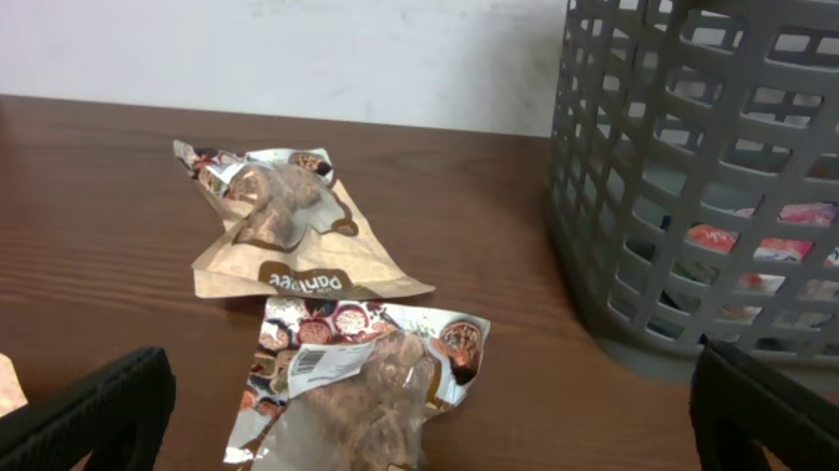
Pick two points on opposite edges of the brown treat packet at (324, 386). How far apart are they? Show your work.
Physical size ≈ 12.0 cm
Edges: (248, 382), (465, 394)
Apparent size = √((465 - 248)² + (394 - 382)²) = 217 px
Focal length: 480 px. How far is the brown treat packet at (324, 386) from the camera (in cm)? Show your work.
Distance = focal length · physical size / apparent size = 480 · 12.0 / 217 = 26.5 cm
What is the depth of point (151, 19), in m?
0.569
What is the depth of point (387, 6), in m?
0.547
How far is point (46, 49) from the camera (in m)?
0.595
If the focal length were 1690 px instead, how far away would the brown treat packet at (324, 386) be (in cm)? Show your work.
Distance = focal length · physical size / apparent size = 1690 · 12.0 / 217 = 93.5 cm
